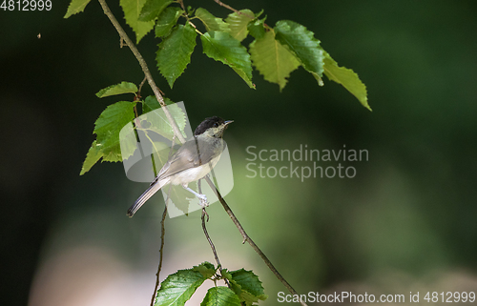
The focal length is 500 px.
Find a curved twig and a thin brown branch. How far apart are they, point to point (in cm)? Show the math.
Curved twig: at (250, 239), depth ≈ 34.5 cm
Thin brown branch: at (209, 238), depth ≈ 35.3 cm
Offset across the image ≈ 2.9 cm
Depth offset = 35.3 − 34.5 = 0.8 cm
Distance = √(offset across the image² + depth offset²) = √(2.9² + 0.8²) = 3.0 cm
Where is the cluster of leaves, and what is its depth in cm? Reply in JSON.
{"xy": [124, 124], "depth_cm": 37.3}
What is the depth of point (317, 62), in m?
0.319
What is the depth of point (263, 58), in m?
0.391
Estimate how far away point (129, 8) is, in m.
0.418
